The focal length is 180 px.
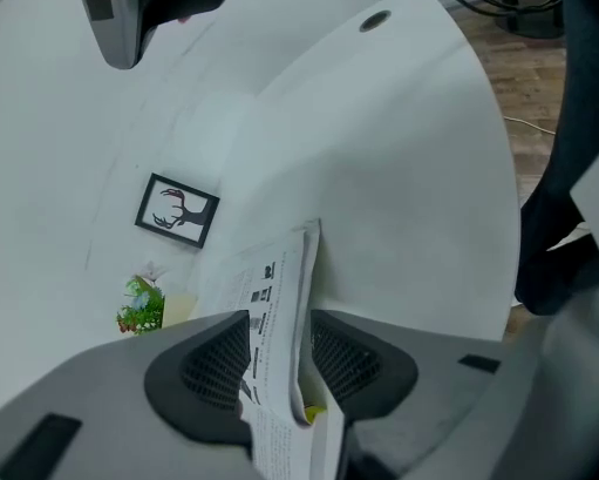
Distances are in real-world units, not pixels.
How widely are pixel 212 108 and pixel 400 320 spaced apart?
677 mm

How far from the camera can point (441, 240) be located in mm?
93

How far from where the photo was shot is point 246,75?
0.480 m

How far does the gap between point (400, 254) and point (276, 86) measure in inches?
20.87

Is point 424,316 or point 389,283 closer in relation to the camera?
point 424,316

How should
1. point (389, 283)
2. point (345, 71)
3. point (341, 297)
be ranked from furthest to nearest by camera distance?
1. point (345, 71)
2. point (341, 297)
3. point (389, 283)

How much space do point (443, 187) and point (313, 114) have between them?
203 millimetres

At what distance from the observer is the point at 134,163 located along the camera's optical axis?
1.106ft

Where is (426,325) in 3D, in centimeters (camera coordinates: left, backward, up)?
(-7.3, -8.7, -5.0)

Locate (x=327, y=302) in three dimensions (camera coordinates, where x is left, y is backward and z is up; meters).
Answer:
(-0.023, -0.139, -0.050)

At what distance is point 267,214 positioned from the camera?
0.789 feet

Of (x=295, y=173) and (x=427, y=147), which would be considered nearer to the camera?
(x=427, y=147)

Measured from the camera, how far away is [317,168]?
0.618 feet

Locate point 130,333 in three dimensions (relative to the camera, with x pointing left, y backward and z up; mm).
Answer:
(339, -251, -205)

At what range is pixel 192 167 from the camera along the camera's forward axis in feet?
1.462

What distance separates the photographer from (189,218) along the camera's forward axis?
0.426m

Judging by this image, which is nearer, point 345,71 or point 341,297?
point 341,297

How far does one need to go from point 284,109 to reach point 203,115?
1.094 ft

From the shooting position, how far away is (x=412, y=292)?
0.099 metres

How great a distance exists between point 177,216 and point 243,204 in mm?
247

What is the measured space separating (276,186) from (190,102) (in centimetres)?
48.3

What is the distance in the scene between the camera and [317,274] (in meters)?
0.154

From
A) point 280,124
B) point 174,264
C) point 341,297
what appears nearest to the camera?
point 341,297
